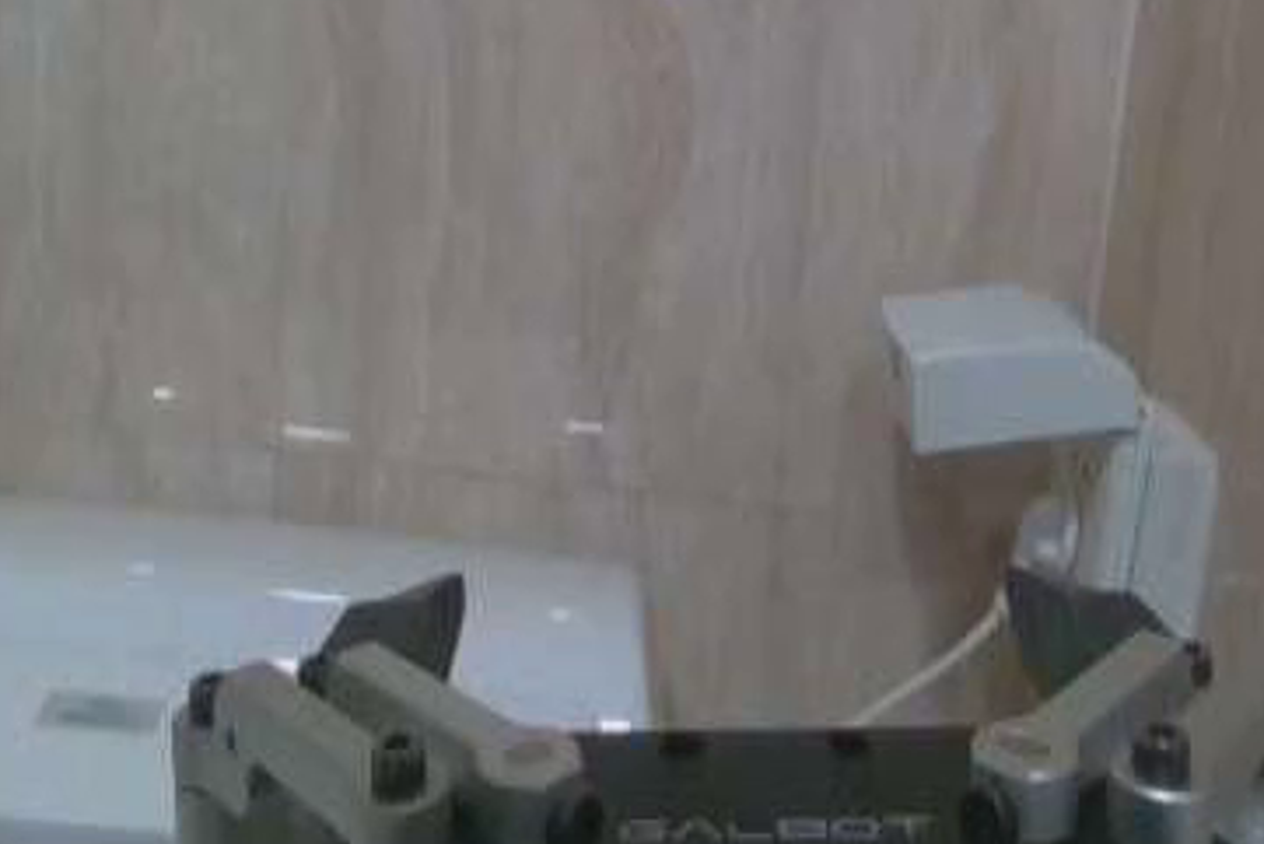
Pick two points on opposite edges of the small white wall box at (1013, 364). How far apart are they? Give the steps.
Actual span ≈ 11.1 cm
Opposite edges: (893, 377), (1116, 354)
Apparent span = √((1116 − 893)² + (377 − 354)²) = 224 px
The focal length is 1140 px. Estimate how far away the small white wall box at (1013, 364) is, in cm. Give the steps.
Distance = focal length × actual span / apparent span = 1140 × 11.1 / 224 = 56.5 cm
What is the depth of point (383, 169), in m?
0.66
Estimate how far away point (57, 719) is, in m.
0.42
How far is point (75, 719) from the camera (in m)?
0.42
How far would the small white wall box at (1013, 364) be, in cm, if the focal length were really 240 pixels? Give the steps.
Distance = focal length × actual span / apparent span = 240 × 11.1 / 224 = 11.9 cm
